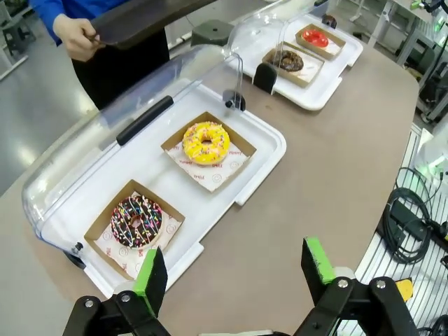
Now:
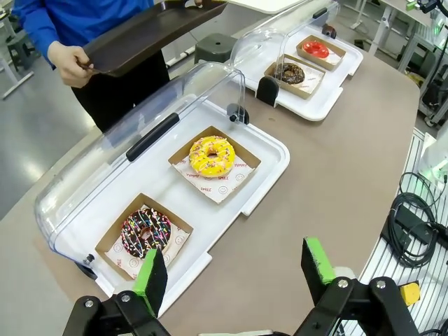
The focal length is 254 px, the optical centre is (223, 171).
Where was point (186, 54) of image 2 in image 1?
[182, 40]
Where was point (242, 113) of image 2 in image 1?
[238, 99]
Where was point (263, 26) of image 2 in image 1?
[263, 12]
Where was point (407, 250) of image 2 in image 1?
[401, 246]
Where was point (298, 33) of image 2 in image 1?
[298, 21]
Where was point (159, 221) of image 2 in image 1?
[150, 209]
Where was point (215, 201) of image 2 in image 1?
[209, 189]
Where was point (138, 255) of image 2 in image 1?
[128, 243]
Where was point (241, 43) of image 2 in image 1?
[239, 27]
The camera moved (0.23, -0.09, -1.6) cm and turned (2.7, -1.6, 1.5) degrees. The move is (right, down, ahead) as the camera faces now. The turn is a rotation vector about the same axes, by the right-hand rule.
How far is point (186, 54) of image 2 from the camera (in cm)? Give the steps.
Same point in image 1: (182, 40)
Lens distortion: too large to triangulate
Depth by eye ~ 218.0 cm
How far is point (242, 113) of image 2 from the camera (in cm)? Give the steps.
Same point in image 1: (238, 99)
Lens distortion: small
Corrected for the turn = (238, 99) rotated by (-2.7, 1.6, -1.5) degrees = (243, 111)
Shift in y = 111 - 113 = -2 px, too small to triangulate
Depth by eye ~ 52.6 cm
